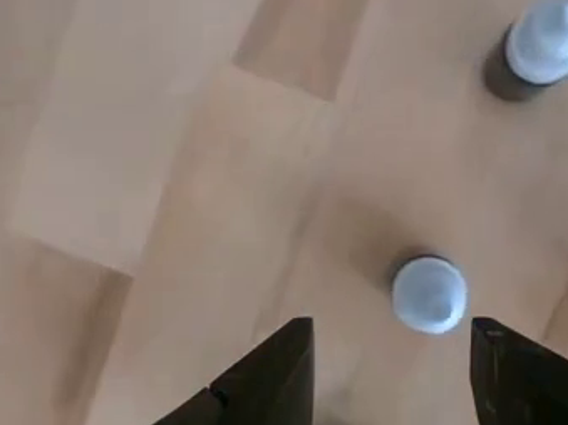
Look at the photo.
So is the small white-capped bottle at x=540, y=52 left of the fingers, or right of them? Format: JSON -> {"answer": "right"}
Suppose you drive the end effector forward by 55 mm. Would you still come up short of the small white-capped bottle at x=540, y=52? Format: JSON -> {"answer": false}
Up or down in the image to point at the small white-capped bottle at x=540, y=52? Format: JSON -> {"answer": "up"}
